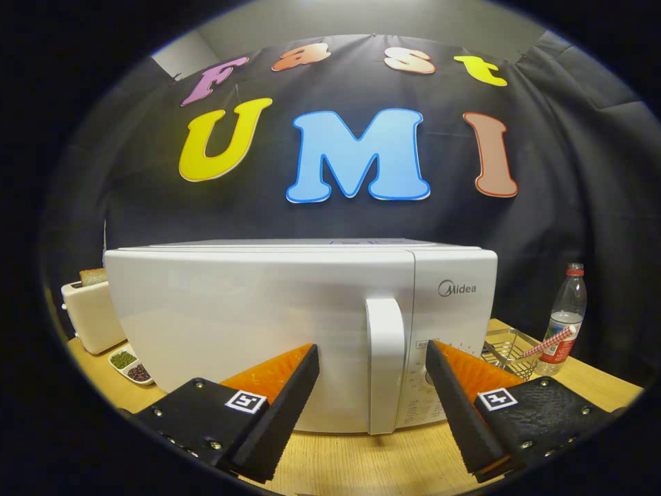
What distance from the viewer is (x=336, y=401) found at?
134 mm

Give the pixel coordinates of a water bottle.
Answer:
(563, 319)

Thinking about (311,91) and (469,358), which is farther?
(311,91)

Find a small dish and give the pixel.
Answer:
(131, 365)

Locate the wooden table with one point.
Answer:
[374, 461]

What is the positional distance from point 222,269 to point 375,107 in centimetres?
58.8

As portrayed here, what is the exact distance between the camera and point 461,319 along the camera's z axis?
0.421ft

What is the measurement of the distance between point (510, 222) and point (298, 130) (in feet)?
1.990

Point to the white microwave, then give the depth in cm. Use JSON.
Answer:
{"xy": [301, 324], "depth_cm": 13.4}

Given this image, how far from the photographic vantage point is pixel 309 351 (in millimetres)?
126

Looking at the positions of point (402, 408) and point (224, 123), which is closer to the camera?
point (402, 408)

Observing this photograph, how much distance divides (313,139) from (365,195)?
21.3cm

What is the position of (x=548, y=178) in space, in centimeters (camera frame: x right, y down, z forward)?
(62.3, -25.7, 39.9)

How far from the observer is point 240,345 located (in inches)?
5.42

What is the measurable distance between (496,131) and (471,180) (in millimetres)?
239

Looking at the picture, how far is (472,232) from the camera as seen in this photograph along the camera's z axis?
1.483 feet

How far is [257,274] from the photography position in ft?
0.438

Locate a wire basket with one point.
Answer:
(507, 351)

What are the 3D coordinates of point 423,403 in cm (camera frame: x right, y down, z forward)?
(6.8, 14.6, 13.0)

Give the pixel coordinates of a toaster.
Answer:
(91, 313)

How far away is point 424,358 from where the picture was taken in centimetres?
13.0

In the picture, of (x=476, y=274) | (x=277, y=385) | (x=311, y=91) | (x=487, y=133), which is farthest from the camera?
(x=311, y=91)

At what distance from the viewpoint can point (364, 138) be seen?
1.583 ft
